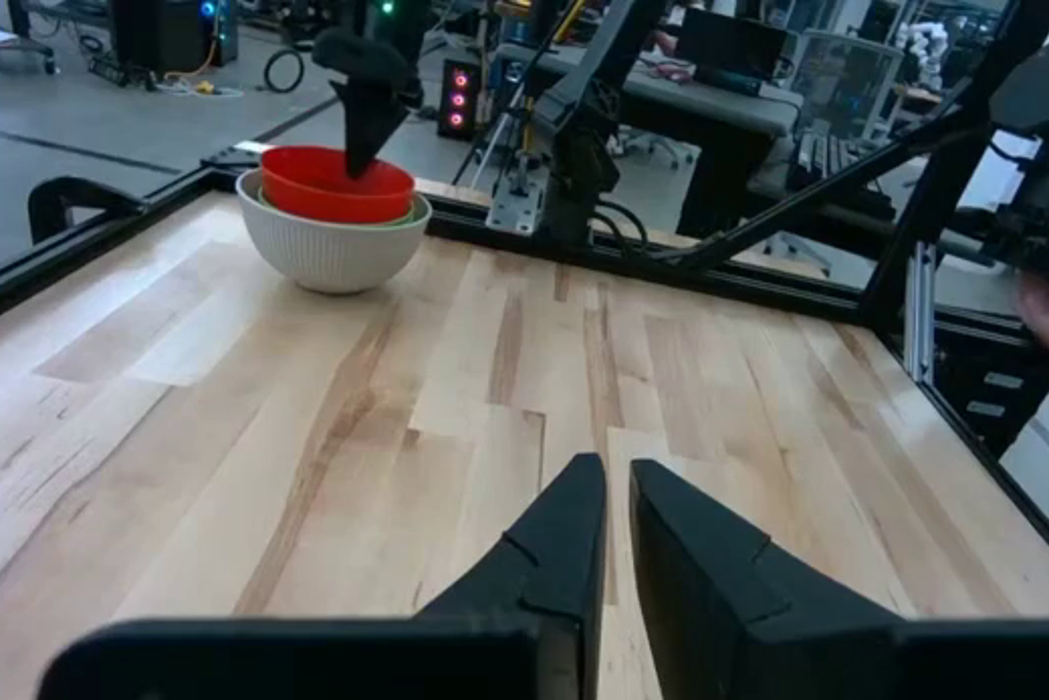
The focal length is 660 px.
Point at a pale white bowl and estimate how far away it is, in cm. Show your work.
Location: (339, 259)
Opposite edges: (247, 224), (414, 249)
Span in the image = √((414 - 247)² + (249 - 224)²) = 169 px
Real span ≈ 12.3 cm
Depth = focal length · real span / span in the image = 660 · 12.3 / 169 = 48.0 cm
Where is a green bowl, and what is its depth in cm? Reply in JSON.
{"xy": [402, 220], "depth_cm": 53.3}
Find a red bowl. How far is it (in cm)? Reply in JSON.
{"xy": [362, 202], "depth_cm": 49.6}
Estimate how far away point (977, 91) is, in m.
0.609
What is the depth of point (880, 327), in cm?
72.4
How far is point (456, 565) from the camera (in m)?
0.330
